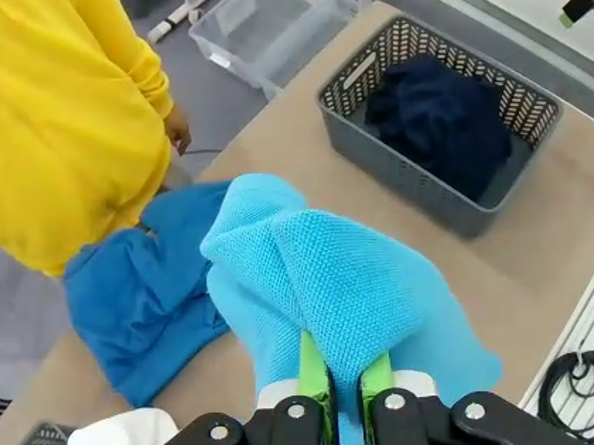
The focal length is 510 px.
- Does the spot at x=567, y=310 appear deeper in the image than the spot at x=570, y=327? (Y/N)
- N
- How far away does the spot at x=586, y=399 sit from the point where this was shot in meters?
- about 0.734 m
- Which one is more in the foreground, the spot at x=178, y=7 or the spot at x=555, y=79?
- the spot at x=555, y=79
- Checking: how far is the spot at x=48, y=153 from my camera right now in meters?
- about 0.703 m
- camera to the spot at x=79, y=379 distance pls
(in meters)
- about 0.723 m
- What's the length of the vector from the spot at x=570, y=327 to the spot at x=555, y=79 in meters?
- about 1.389 m
